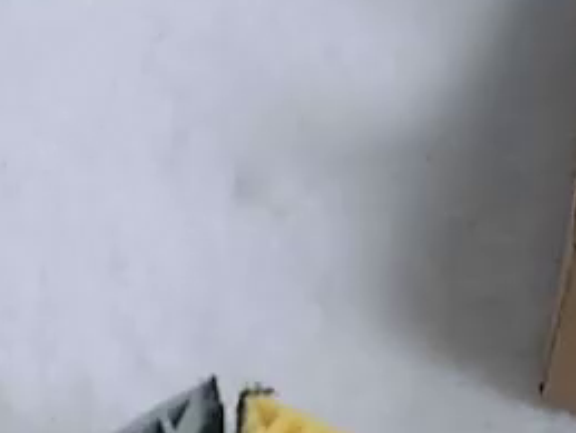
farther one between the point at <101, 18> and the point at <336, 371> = The point at <101, 18>.
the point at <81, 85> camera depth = 25.1 centimetres.
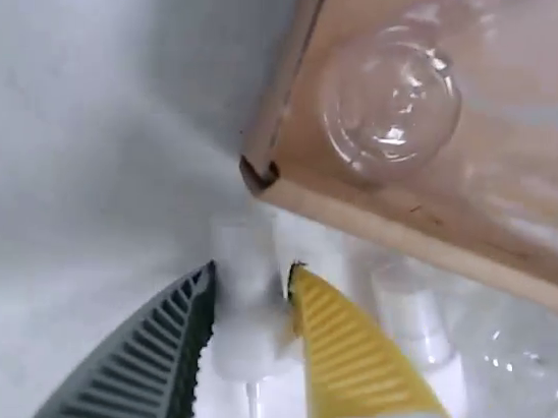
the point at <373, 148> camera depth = 13.0 centimetres.
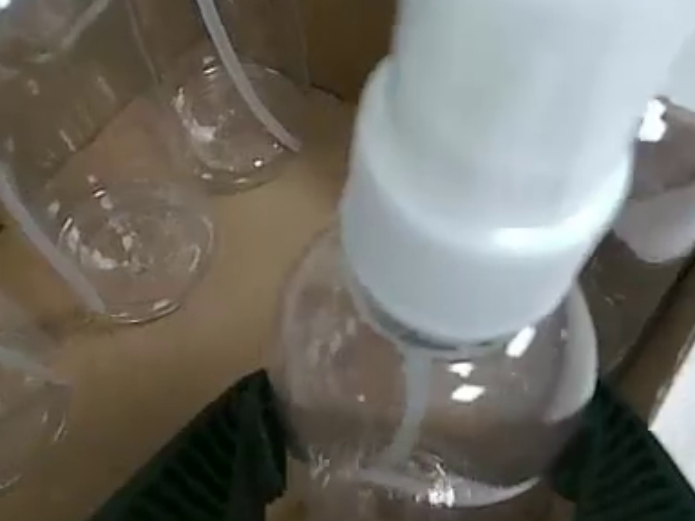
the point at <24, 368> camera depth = 19.1 centimetres.
